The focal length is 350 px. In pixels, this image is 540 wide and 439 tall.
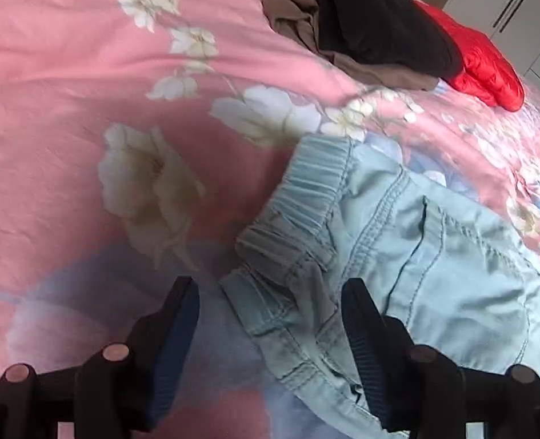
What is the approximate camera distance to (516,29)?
164.1 cm

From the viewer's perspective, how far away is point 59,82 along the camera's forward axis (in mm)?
186

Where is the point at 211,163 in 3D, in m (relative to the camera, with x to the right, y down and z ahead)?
(-0.034, -0.032, 0.198)

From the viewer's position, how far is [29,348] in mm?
103

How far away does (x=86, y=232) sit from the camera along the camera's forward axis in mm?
140

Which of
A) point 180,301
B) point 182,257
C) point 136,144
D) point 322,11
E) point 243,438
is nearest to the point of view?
point 180,301

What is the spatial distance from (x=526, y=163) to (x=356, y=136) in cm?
36.7

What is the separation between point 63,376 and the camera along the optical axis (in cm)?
7.0

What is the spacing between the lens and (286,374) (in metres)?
0.142

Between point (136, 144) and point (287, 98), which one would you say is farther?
point (287, 98)

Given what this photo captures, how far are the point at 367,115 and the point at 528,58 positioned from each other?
2393 mm

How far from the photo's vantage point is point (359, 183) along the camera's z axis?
178 millimetres

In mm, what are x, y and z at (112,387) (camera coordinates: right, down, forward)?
(-34, 36, 64)

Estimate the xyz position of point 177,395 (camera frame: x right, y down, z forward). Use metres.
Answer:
(-0.036, 0.068, 0.120)

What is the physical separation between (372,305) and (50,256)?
0.126 m

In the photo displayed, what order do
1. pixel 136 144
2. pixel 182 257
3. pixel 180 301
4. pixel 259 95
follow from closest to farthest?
pixel 180 301, pixel 182 257, pixel 136 144, pixel 259 95

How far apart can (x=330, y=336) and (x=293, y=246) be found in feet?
0.145

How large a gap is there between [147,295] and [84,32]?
0.608 feet

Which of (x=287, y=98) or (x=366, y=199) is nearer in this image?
(x=366, y=199)

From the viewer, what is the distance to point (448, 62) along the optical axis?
0.397 metres

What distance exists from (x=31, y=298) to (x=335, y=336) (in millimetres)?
129

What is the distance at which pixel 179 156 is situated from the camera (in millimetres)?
191

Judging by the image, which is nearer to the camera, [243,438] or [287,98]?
[243,438]
